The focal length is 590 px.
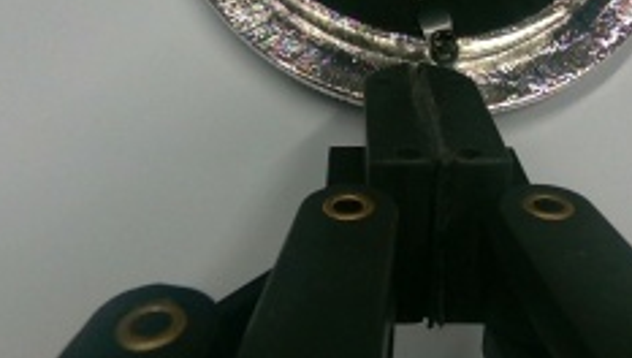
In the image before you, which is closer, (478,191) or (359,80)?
(478,191)

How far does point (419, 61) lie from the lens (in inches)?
4.14

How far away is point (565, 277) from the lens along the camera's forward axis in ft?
0.198

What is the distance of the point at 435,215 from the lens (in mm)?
79

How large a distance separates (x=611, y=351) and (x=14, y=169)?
105 mm

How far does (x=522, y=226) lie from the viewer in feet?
0.226

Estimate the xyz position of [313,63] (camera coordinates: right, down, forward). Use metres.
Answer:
(0.000, -0.023, 0.116)

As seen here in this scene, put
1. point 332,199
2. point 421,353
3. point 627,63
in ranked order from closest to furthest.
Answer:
point 332,199 < point 421,353 < point 627,63

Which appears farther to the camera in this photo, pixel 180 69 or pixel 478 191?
pixel 180 69

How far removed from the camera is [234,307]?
6.8cm

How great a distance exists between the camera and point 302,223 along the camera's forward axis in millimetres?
72

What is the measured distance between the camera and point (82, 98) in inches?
4.74

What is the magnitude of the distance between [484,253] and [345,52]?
0.176ft

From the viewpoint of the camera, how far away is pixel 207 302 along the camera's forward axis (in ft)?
0.214

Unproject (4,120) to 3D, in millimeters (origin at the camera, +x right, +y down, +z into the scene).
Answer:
(-60, -12, 120)

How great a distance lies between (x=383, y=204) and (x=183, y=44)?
0.228ft

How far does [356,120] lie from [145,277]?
0.048 metres

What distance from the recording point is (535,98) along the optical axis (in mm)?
112

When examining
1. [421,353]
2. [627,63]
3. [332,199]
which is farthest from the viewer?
[627,63]

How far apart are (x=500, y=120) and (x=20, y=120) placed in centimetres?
9.4

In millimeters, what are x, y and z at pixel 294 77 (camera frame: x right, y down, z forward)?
(-4, -20, 116)

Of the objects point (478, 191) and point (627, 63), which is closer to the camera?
point (478, 191)
